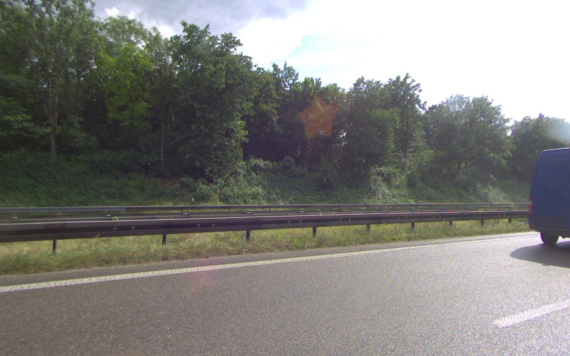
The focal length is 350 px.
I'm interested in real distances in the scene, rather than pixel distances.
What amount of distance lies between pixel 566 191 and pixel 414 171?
44.2 m

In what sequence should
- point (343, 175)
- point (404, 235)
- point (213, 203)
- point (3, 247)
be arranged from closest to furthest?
point (3, 247), point (404, 235), point (213, 203), point (343, 175)

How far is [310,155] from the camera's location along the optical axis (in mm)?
53872

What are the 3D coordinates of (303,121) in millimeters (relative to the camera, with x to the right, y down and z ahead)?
(2631, -7935, 51624)

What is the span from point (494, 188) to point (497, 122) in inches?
424

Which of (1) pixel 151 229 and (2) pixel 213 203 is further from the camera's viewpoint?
(2) pixel 213 203

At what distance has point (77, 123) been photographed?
36200 mm

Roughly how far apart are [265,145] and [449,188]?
29.7 meters

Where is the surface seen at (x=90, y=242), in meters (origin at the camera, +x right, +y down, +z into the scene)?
(-3.97, 1.27, 7.01)

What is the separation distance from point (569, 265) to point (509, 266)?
123 centimetres

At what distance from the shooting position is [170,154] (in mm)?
37155

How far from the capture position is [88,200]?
27.1m

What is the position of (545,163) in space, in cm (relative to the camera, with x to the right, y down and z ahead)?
(661, -34, 903)

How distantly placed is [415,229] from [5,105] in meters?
35.3

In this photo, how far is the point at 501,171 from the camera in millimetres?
72262

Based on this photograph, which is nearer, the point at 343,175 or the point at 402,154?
the point at 343,175

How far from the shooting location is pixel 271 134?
159 ft

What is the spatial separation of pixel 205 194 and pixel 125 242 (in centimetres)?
2603

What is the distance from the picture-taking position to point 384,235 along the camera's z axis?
983cm

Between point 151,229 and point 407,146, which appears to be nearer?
point 151,229

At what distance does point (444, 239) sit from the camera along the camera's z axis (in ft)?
32.3

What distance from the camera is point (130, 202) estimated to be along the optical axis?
28568 millimetres

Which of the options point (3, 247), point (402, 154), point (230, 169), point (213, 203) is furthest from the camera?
point (402, 154)
